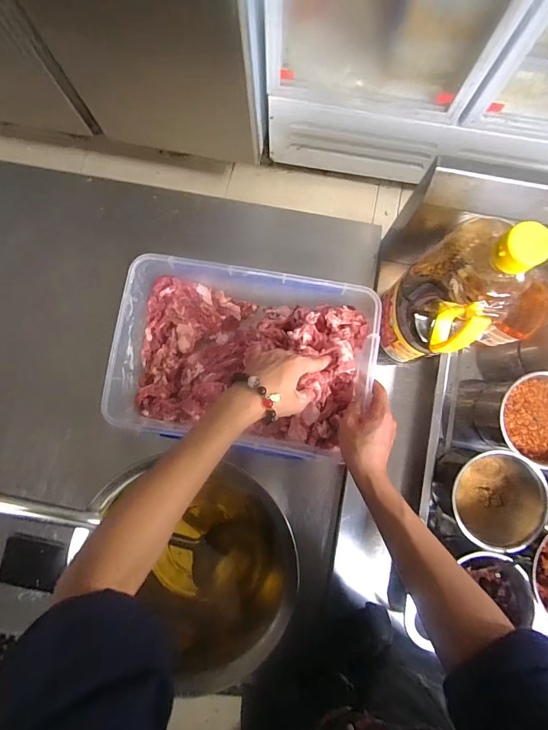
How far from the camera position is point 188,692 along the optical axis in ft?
1.360

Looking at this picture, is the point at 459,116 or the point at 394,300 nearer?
the point at 394,300

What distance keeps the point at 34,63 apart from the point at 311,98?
904 millimetres

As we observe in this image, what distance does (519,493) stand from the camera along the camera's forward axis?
59.9 centimetres

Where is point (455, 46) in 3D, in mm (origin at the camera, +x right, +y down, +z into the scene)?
(499, -873, 1029)

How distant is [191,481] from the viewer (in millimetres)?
392

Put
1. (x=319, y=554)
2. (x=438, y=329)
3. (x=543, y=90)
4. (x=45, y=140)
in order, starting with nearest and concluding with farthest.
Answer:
(x=438, y=329), (x=319, y=554), (x=543, y=90), (x=45, y=140)

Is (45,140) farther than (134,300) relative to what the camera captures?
Yes

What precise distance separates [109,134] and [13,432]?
120.6 centimetres

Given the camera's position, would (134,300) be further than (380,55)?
No

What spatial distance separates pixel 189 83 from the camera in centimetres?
137.7

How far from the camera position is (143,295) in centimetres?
57.5

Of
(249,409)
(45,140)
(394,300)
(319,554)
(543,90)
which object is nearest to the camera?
(249,409)

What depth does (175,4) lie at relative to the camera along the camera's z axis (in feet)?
3.992

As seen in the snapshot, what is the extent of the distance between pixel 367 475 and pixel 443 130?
4.182ft

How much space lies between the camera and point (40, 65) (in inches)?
46.96

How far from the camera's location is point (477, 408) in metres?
0.635

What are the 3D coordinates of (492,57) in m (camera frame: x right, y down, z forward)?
(0.555, -0.780, 0.953)

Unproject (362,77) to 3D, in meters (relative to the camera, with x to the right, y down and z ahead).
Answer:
(0.283, -0.921, 1.202)

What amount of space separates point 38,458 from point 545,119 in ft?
5.245

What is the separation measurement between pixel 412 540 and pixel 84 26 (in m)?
1.655

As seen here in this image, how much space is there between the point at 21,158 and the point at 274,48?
1182 millimetres

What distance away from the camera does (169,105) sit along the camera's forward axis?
55.63 inches
